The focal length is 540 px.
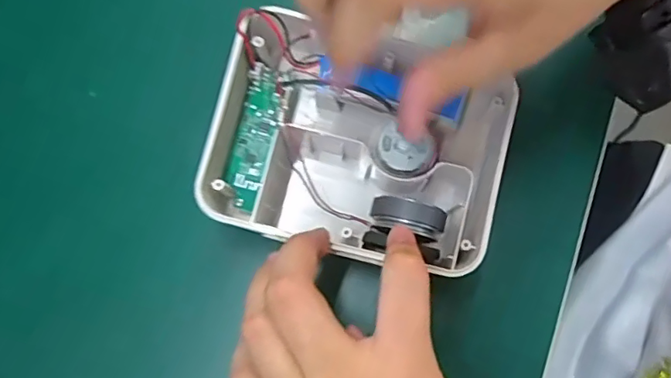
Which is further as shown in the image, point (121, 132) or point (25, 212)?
point (121, 132)

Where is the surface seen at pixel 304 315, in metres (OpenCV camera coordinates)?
(-0.010, 0.043, 0.182)

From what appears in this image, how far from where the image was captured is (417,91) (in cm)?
19.0

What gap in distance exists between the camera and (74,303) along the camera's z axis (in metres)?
0.438

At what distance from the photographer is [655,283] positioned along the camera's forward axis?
337mm

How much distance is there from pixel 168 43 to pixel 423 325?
41.2 centimetres

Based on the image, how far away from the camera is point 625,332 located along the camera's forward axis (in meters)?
0.338

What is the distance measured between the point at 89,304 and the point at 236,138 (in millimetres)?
258

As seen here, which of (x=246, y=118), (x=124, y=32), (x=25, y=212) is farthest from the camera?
(x=124, y=32)

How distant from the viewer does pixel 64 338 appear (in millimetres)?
417

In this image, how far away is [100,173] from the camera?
0.494 metres

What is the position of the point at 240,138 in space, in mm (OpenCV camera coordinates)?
(-44, -24, 264)

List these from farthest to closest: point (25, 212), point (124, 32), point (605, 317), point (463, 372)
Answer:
point (124, 32) → point (25, 212) → point (605, 317) → point (463, 372)

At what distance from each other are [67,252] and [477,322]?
35.3 cm

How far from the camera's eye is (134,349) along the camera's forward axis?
1.453 ft

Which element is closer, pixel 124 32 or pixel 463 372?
pixel 463 372

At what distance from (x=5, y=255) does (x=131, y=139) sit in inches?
5.46

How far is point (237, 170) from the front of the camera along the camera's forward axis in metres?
0.261

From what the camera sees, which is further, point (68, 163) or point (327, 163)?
point (68, 163)

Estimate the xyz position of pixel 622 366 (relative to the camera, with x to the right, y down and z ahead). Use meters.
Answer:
(0.185, 0.114, 0.326)

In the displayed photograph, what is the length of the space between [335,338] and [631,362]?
239 mm

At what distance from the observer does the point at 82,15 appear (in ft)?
1.622

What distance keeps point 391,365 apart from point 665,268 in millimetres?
253
